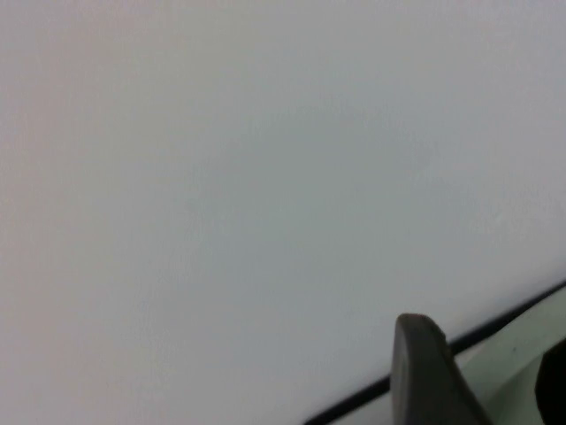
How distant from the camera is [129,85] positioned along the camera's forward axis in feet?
0.73

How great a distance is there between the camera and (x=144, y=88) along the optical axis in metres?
0.22

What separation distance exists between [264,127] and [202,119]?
27 mm

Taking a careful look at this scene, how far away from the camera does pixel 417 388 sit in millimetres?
81

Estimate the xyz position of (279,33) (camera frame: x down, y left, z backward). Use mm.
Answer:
(-77, 0, -221)

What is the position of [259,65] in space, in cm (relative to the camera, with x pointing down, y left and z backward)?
(-6.4, 0.8, -22.2)

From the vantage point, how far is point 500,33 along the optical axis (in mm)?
219

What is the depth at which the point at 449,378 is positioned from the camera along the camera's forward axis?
0.08 metres

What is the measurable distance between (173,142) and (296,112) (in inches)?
2.11

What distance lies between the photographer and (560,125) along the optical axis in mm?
223

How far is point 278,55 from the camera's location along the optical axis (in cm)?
22.2

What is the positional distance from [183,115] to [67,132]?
4.9cm

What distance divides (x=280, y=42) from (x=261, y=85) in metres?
0.02

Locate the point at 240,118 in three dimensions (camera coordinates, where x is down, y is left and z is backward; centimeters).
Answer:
(-4.3, 1.7, -22.5)

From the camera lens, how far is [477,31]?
21.9cm

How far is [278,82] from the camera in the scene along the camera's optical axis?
22.3 centimetres
